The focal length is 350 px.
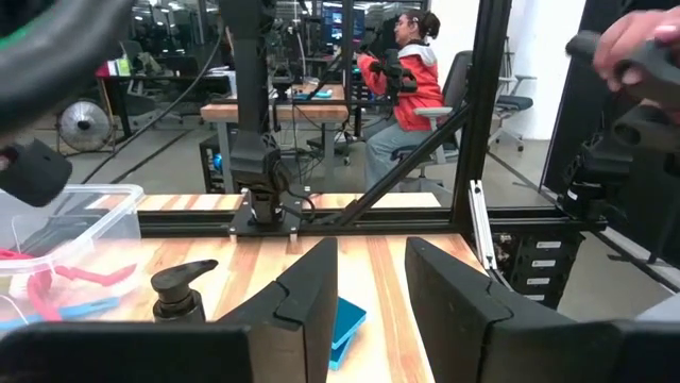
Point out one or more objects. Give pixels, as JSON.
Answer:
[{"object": "seated person", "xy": [422, 89]}]

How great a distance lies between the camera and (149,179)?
3093mm

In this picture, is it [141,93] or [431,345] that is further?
[141,93]

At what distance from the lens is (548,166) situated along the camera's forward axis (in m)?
2.842

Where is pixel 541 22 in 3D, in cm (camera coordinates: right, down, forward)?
(206.6, -178.5, 353.6)

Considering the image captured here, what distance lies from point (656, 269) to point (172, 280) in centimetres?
266.5

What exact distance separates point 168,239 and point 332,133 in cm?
159.0

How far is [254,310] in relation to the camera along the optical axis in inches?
2.43

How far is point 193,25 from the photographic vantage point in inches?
163.13

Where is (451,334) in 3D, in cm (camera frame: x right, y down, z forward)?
(2.3, 3.0, 7.3)

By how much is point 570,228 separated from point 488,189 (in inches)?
100.62

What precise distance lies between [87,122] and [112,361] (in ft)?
14.331

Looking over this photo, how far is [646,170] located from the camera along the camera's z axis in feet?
6.823

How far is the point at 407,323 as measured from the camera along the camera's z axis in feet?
1.444

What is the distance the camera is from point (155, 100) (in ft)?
14.808

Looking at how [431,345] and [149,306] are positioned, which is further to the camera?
[149,306]

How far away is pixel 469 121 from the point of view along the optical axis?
0.568 metres

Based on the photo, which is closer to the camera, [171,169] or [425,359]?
[425,359]
